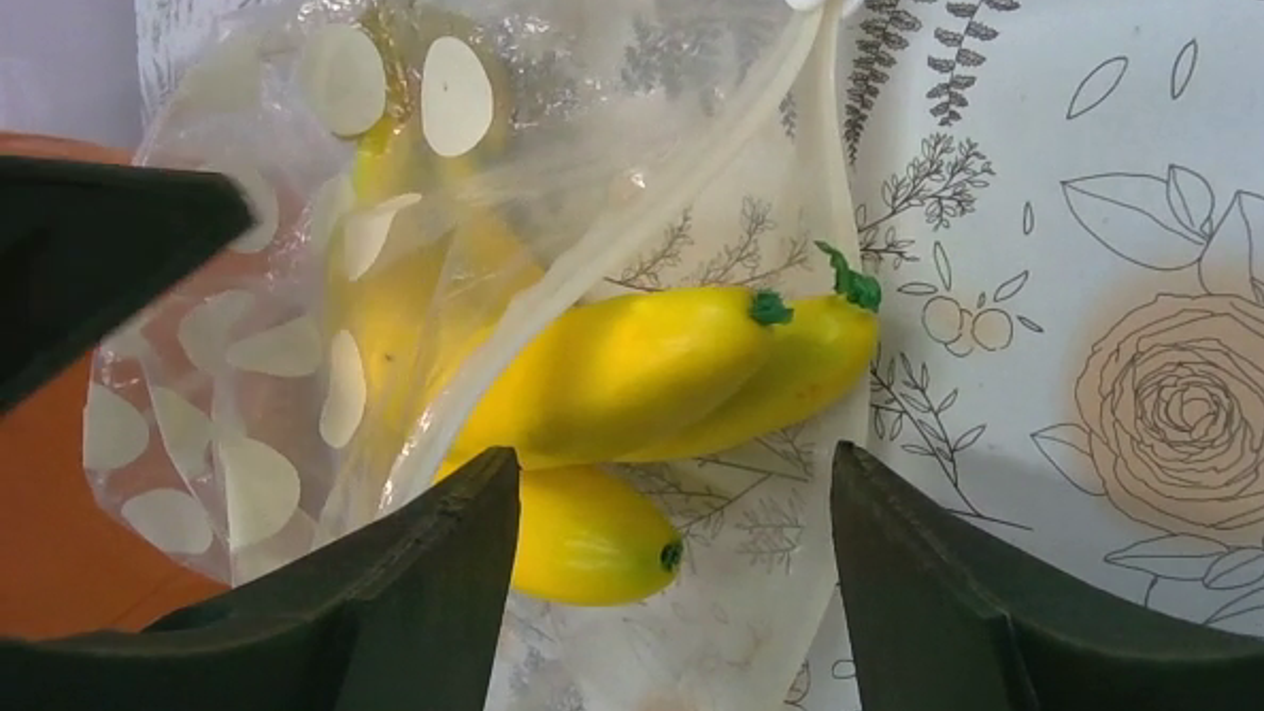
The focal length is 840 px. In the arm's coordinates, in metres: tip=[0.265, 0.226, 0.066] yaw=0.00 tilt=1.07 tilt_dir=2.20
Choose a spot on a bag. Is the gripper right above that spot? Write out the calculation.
Bag: at (635, 139)
Going straight down, the gripper lands at: (852, 433)
Error right in the image: about -0.065 m
Error up in the image: about 0.072 m
Image right, in the arm's axes = (cos(yaw), sin(yaw)) = (cos(0.00), sin(0.00)) = (1.000, 0.000)
Image up, in the arm's axes = (-sin(yaw), cos(yaw)) = (0.000, 1.000)
Move = error right * image right + error up * image up = -0.065 * (1.000, 0.000) + 0.072 * (0.000, 1.000) = (-0.065, 0.072) m
New position = tip + move = (0.265, 0.226) + (-0.065, 0.072) = (0.200, 0.298) m
Distance to move = sqrt((-0.065)^2 + 0.072^2) = 0.097 m
Lined up (within 0.02 m)? 0.097 >= 0.02, so no
